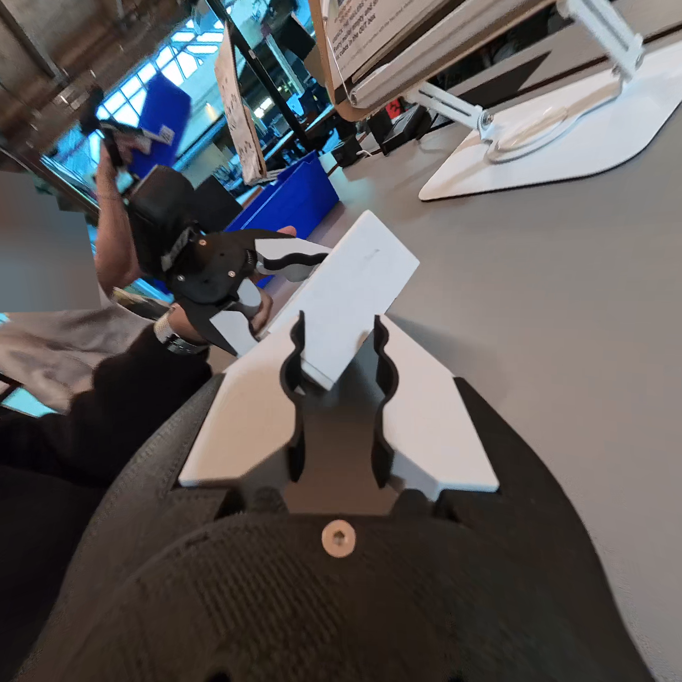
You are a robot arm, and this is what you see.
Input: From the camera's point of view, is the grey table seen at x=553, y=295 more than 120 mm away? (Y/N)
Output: Y
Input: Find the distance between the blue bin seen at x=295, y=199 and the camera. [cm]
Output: 55.9 cm
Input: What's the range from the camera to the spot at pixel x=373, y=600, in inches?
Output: 1.7 in
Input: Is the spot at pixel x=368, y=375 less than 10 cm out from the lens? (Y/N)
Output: N
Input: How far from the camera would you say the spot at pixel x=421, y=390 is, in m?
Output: 0.087 m
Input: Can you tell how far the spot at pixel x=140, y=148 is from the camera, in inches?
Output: 26.2 in
